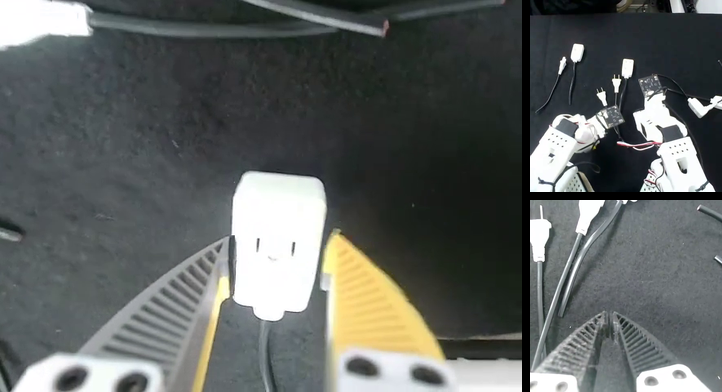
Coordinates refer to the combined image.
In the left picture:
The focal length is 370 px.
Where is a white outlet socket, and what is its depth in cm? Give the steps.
Pixel: (277, 237)
Edges: (270, 321), (281, 173)
Span in the image = sqrt((281 - 270)^2 + (321 - 173)^2) = 148 px
Actual span: about 5.2 cm
Depth = focal length * actual span / span in the image = 370 * 5.2 / 148 = 13.0 cm
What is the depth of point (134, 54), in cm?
14.0
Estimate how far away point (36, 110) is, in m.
0.151
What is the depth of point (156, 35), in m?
0.137
